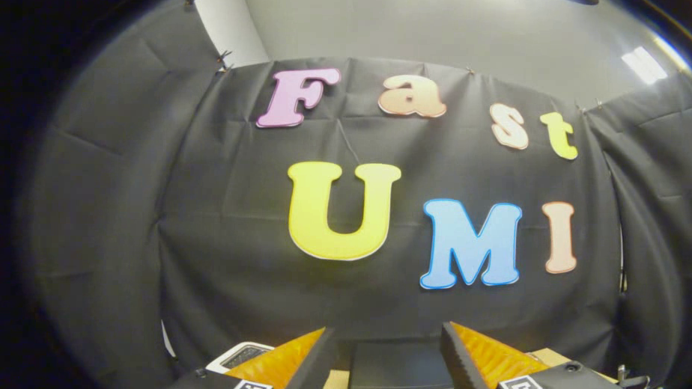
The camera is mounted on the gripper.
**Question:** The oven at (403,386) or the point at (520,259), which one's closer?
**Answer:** The oven at (403,386), it seems.

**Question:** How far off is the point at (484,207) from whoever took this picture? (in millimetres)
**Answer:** About 697 millimeters from the camera.

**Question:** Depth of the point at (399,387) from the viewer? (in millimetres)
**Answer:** The depth is 299 millimeters.

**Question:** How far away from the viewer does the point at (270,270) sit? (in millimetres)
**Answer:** 685 millimeters from the camera.

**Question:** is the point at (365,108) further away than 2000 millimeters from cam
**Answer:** No.

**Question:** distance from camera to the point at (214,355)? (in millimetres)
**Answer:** It's 593 millimeters away.

